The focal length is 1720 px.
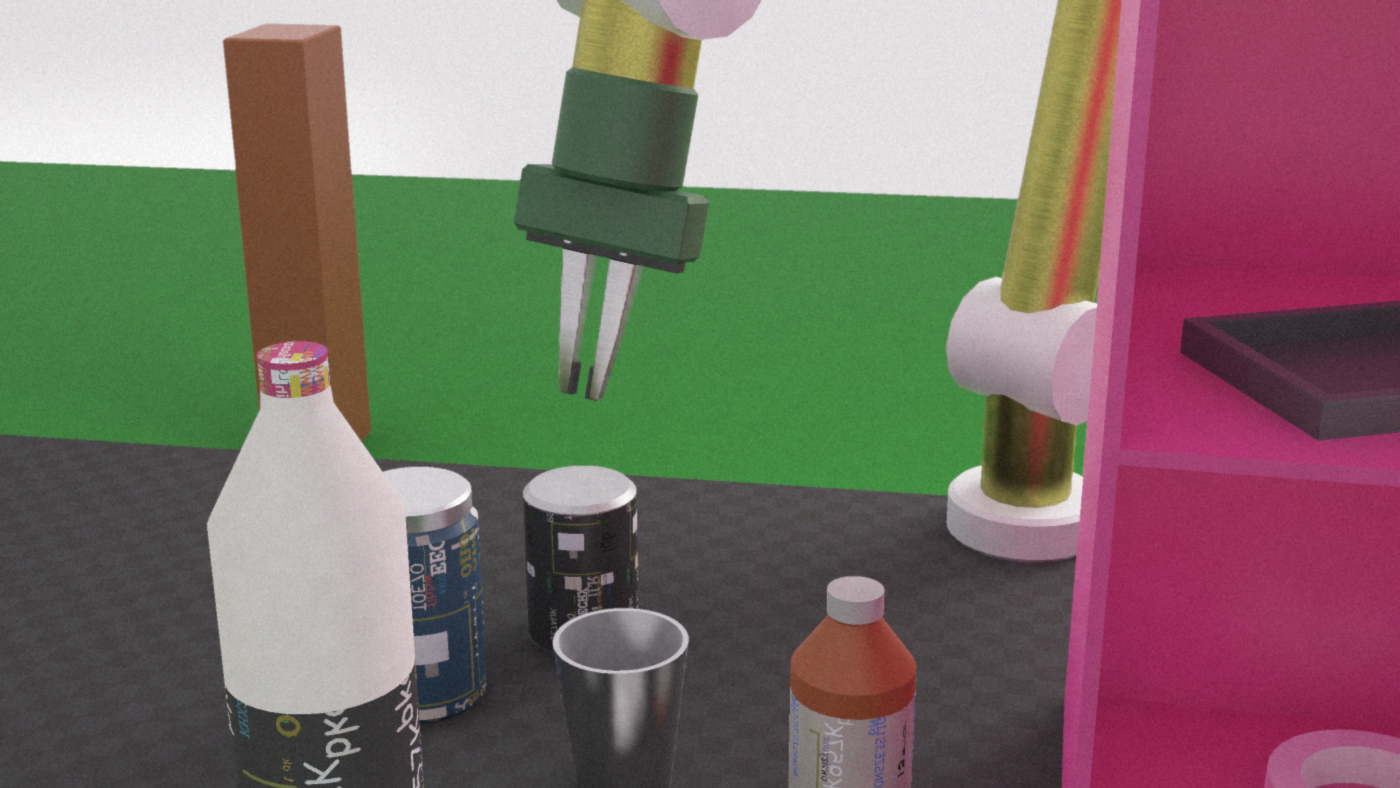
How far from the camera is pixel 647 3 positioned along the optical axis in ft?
2.901

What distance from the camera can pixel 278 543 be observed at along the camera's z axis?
74.2cm

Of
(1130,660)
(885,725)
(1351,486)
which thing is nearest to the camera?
(885,725)

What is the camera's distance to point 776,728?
1048 mm

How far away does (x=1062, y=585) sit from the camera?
122.8 centimetres

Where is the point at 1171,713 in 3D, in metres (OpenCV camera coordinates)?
(0.288, 0.195, 1.050)

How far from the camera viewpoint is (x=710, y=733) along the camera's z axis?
104.3 centimetres

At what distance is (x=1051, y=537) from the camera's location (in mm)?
1253

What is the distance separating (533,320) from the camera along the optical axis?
4.239 metres

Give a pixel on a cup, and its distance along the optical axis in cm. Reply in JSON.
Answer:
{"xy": [622, 705], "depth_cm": 92.5}

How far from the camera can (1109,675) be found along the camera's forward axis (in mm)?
1063

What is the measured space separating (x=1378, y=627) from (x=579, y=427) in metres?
2.628

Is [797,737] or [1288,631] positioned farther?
[1288,631]

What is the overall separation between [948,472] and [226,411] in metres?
1.528

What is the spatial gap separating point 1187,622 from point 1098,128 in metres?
0.360

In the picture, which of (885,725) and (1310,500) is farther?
(1310,500)

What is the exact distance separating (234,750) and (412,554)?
0.226m

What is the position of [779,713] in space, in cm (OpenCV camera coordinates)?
(4.9, 19.8, 106.5)
